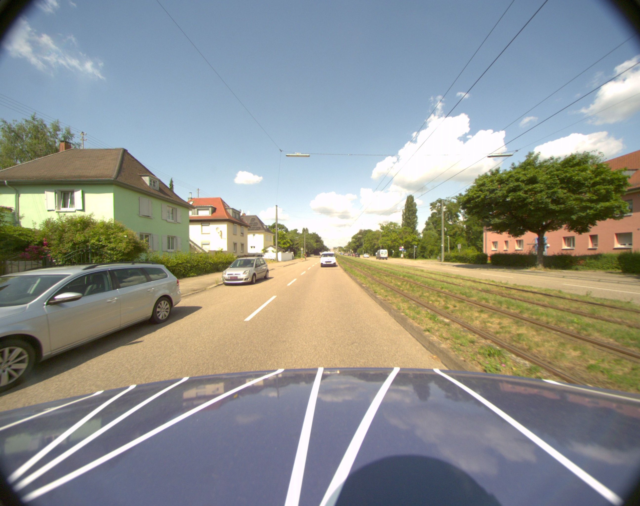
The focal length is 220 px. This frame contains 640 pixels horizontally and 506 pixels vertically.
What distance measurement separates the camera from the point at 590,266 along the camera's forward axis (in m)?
17.5

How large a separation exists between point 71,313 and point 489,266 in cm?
3171

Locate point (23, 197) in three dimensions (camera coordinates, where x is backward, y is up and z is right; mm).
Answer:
(-16361, 4190, -21715)

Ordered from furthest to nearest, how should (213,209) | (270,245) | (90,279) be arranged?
(270,245)
(213,209)
(90,279)

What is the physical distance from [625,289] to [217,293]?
61.1 feet

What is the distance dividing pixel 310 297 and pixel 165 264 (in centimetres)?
1060

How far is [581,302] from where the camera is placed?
6.61 meters

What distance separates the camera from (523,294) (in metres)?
7.85

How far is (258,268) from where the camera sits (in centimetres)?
1275

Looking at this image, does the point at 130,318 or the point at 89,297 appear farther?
the point at 89,297

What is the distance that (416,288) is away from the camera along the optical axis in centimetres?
943

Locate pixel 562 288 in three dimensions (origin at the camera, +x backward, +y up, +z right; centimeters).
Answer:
(-1051, -153, 1126)

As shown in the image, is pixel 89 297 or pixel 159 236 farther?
pixel 159 236

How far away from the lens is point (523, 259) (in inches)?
895

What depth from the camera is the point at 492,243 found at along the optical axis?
36.1m

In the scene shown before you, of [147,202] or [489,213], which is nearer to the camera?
[147,202]

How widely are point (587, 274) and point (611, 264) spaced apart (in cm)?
407

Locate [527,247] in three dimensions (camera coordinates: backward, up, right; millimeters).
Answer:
(-29638, 993, 27250)

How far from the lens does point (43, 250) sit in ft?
35.5

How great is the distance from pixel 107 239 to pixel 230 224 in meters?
26.2

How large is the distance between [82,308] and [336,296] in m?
6.71

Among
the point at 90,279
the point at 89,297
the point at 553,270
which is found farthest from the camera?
the point at 553,270

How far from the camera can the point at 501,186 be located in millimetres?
19492
